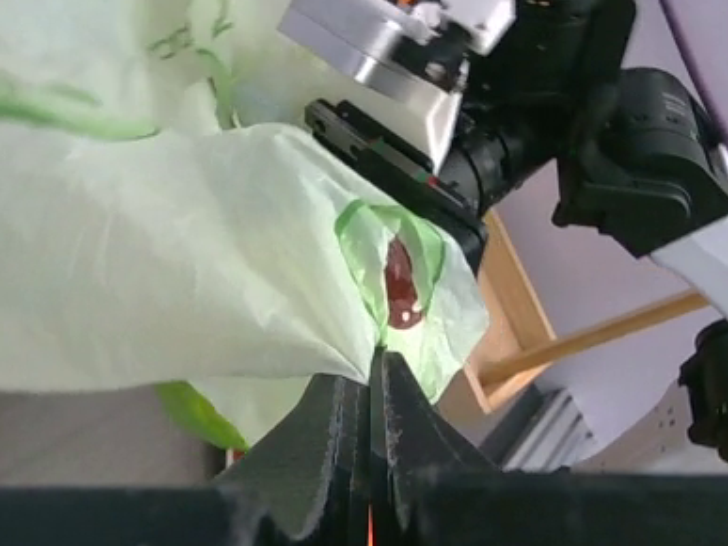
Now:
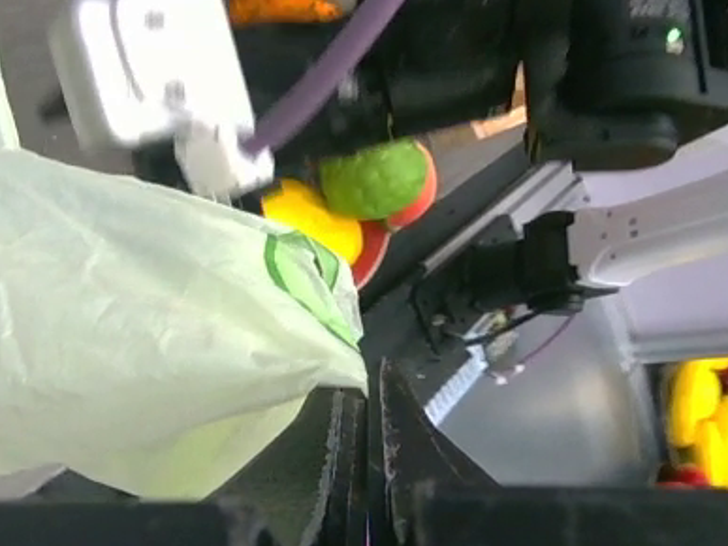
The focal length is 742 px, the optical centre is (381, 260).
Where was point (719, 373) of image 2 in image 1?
out of view
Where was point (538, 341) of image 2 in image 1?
out of view
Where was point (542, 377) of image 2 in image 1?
out of view
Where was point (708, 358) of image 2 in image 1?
out of view
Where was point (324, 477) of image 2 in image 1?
on the gripper
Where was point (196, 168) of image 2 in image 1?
out of view
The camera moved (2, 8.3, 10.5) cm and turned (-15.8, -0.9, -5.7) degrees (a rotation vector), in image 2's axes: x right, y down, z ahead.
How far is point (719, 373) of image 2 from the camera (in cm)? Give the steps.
In image 1: out of view, so can't triangulate
Estimated depth: about 103.1 cm
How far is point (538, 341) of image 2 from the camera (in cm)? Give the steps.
In image 1: out of view, so can't triangulate
Estimated depth: about 80.2 cm
